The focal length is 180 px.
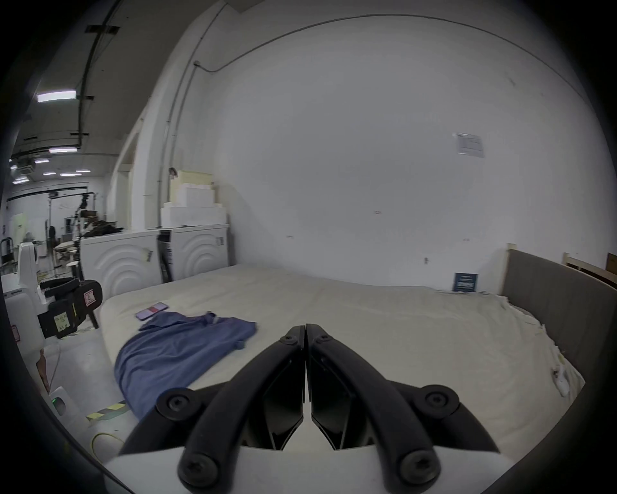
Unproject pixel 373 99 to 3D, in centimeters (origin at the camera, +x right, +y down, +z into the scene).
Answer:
(45.5, -103.8, 95.2)

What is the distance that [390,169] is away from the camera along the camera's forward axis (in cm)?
101.1

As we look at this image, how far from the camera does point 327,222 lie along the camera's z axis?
1237mm

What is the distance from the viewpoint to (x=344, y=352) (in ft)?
0.24

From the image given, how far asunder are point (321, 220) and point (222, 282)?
767 mm

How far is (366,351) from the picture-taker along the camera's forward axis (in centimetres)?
48.4

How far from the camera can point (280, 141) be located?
51.40 inches

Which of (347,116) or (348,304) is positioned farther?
(347,116)

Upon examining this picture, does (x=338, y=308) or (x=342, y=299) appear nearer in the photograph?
(x=338, y=308)

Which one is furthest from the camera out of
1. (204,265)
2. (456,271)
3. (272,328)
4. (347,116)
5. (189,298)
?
(204,265)

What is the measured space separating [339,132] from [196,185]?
3.824 feet

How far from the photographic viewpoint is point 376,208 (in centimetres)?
108.6

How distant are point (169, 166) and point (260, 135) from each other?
46.43 inches

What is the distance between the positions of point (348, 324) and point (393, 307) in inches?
10.33

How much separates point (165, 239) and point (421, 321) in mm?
1574

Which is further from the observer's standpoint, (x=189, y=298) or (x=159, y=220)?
(x=159, y=220)

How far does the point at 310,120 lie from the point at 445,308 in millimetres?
1488

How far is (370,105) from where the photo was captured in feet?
3.19

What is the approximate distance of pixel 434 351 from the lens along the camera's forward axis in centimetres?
42.6

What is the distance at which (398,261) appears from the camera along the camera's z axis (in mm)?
1064

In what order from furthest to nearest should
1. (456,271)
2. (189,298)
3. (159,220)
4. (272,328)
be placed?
(159,220), (456,271), (189,298), (272,328)

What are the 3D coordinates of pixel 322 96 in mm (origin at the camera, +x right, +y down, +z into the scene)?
(107, -1168, 1098)

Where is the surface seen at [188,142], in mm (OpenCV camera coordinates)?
(-1488, -1296, 1698)
